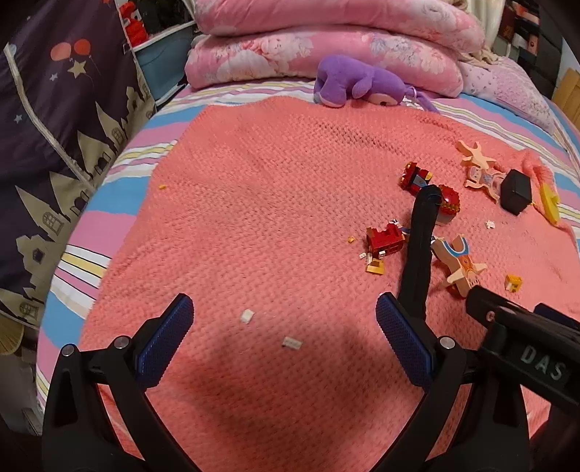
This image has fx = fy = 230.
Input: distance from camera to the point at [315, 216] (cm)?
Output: Around 25.1 cm
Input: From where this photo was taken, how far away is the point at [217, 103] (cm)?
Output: Around 39.6 cm
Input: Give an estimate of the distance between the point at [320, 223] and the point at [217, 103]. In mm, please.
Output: Around 355 mm
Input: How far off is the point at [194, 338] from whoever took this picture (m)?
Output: Around 0.183 m
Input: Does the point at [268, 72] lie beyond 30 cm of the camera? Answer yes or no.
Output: Yes
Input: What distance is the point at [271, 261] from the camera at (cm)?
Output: Around 22.3 cm
